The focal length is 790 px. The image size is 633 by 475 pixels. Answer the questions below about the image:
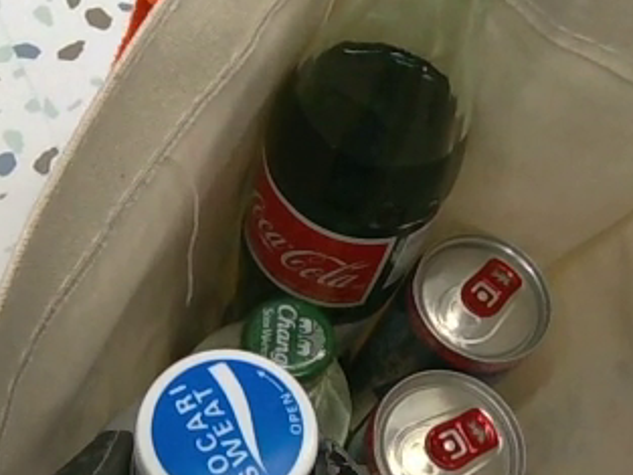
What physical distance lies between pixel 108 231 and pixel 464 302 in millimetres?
155

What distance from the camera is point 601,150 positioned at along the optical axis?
0.814 feet

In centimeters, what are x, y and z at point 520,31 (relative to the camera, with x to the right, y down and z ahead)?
(5.3, -5.4, 21.9)

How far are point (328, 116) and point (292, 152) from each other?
0.057ft

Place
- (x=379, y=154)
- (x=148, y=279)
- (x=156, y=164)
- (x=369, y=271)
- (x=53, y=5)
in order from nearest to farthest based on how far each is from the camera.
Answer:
(x=156, y=164)
(x=148, y=279)
(x=379, y=154)
(x=369, y=271)
(x=53, y=5)

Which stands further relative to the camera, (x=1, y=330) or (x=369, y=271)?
(x=369, y=271)

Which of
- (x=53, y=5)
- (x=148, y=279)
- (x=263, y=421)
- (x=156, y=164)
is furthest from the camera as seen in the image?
(x=53, y=5)

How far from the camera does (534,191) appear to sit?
0.273 meters

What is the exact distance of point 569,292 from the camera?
30.0 cm

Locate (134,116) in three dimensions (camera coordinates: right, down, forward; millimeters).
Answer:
(-37, -24, 161)

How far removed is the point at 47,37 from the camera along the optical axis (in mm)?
478

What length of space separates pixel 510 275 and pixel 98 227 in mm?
176

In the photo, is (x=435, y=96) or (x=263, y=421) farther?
(x=435, y=96)

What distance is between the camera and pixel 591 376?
28.9cm

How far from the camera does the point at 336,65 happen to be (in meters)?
0.230

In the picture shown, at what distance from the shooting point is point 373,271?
26.0cm

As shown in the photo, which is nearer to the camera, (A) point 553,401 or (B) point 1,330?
(B) point 1,330

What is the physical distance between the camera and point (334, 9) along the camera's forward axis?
0.234 meters

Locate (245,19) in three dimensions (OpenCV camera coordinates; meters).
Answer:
(-0.017, -0.051, 0.190)

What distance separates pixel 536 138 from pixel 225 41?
11.2cm

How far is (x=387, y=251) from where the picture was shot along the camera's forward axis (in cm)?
25.1

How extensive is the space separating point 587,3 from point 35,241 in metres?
0.147
